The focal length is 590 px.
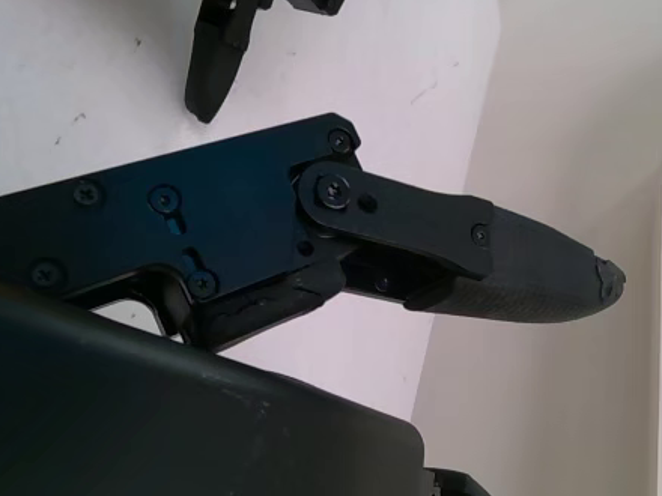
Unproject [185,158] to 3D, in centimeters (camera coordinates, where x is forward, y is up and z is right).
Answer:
(8.4, 1.2, -2.0)

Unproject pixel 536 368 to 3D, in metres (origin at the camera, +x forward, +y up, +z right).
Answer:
(0.568, -0.120, 0.204)

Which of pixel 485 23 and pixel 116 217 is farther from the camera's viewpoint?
pixel 485 23

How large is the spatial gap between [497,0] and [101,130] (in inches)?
25.61

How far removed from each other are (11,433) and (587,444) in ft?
1.83

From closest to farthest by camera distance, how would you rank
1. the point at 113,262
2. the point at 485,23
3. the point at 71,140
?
the point at 113,262
the point at 71,140
the point at 485,23

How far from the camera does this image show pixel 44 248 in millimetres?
74

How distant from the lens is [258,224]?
86 mm

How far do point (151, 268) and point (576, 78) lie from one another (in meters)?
0.73

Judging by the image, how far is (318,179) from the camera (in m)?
0.09

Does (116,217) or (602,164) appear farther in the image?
(602,164)

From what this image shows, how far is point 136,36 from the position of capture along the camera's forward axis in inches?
10.72

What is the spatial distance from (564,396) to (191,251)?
1.779 feet

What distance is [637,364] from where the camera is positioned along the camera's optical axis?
53.0cm

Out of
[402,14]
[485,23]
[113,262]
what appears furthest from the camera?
[485,23]

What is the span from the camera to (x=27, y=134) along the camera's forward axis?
230 mm

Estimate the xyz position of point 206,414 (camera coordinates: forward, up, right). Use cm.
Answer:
(6.4, -1.8, -1.3)

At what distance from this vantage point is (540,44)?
2.456 ft

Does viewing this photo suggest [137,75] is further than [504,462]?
No

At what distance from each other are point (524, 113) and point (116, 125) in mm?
566

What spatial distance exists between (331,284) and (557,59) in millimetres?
738

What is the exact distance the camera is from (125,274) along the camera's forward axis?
0.255 feet

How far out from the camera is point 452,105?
0.66 metres
